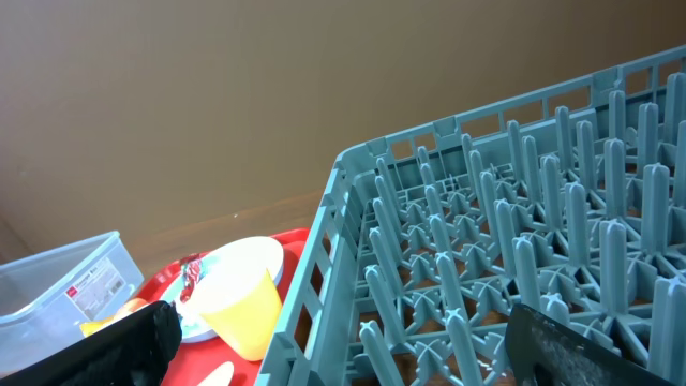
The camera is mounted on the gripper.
If I'm looking through this camera, how far away is the spot at [389, 100]?
Answer:
Relative to the camera, the spot at [389, 100] sits at a depth of 0.579 meters.
Along the viewing direction, how far away is the light-blue plate at pixel [252, 252]?
Answer:
The light-blue plate at pixel [252, 252] sits 0.503 meters from the camera.
Am I right that the small yellow cup at pixel [241, 306] is closer to the camera than the red tray at pixel [155, 288], or not? (yes/no)
Answer:
Yes.
What depth would a depth sensor at the camera report for the spot at [207, 308]?
Answer:
Judging by eye, the spot at [207, 308] is 0.300 meters from the camera.
How far does the spot at [61, 182] lie from the point of view of this shot?
Answer:
The distance between the camera and the spot at [61, 182] comes out to 0.763 meters.
whats closer to the camera the spot at [60, 61] or the spot at [481, 142]
Answer:
Between the spot at [60, 61] and the spot at [481, 142], the one that comes first in depth is the spot at [481, 142].
